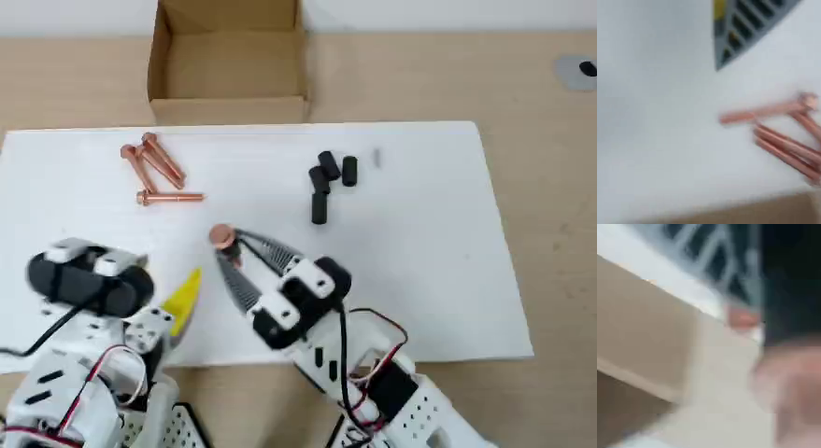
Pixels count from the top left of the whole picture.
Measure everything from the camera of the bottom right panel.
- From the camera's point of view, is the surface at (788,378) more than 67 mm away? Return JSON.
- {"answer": true}
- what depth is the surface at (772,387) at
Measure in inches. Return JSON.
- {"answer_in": 5.0}
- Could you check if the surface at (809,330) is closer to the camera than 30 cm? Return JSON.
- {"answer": true}
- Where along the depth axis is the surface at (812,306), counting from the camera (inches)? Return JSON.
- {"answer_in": 4.7}
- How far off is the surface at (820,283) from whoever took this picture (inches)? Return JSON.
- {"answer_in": 4.7}
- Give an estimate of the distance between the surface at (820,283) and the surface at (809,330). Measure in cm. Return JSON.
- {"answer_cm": 1.3}
